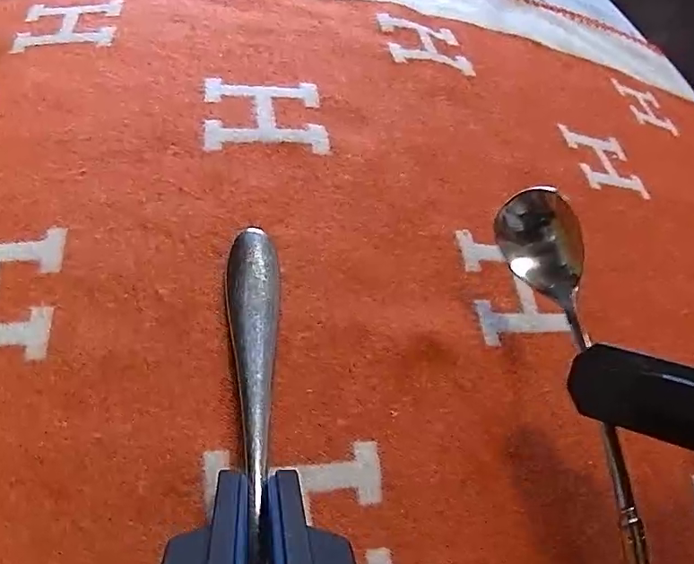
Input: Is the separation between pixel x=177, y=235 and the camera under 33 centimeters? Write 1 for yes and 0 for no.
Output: 1
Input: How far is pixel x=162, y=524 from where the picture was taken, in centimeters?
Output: The depth is 11.5 centimeters.
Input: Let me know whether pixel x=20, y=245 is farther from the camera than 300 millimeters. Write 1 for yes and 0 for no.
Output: 0
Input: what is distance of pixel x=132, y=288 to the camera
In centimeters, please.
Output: I'd estimate 14.7 centimeters.
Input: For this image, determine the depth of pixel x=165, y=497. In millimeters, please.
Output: It's about 118 millimeters away.
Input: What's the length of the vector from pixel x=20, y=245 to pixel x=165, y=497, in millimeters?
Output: Close to 88 millimeters.
